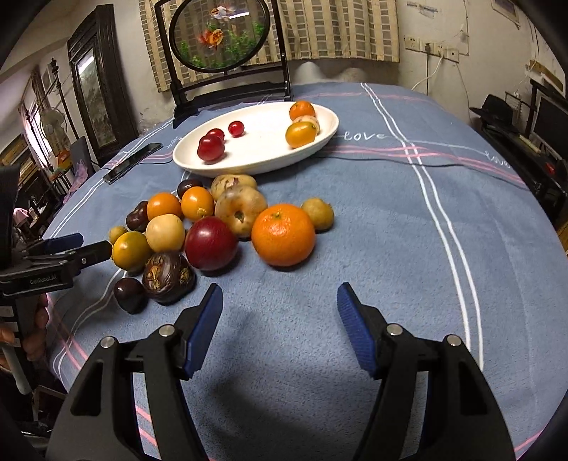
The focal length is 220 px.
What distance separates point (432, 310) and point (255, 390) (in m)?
0.12

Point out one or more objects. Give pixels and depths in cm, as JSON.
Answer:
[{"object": "orange", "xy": [283, 235], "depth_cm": 14.1}]

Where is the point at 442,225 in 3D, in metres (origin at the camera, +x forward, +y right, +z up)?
(0.160, 0.146, 0.006)

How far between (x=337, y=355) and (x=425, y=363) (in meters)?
0.06

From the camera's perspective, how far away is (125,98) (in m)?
1.10

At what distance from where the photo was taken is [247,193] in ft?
0.56

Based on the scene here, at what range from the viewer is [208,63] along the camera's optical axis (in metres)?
0.46

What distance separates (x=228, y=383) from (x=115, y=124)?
5.906 feet

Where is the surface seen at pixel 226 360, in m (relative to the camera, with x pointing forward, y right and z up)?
(0.114, -0.034, -0.079)

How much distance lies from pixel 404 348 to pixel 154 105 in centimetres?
180.3

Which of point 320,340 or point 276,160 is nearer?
point 320,340

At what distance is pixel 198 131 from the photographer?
1.152ft

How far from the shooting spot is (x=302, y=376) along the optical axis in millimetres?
103

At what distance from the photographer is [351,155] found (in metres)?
0.25

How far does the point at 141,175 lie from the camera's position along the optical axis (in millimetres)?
331

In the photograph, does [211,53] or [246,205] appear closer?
[246,205]

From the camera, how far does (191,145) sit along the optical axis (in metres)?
0.33

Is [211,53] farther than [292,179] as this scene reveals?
Yes
